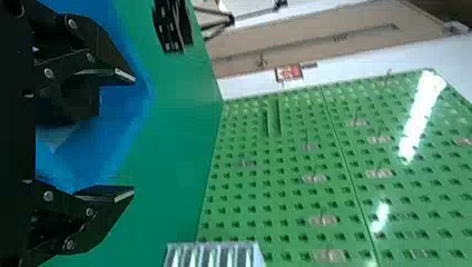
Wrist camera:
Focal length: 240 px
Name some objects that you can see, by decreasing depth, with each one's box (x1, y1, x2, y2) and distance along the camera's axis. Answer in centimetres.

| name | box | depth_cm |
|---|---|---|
| red and white sign | [275, 65, 303, 82] | 157.2 |
| metal pegboard hook | [384, 68, 393, 87] | 111.9 |
| green pegboard | [198, 70, 472, 266] | 77.1 |

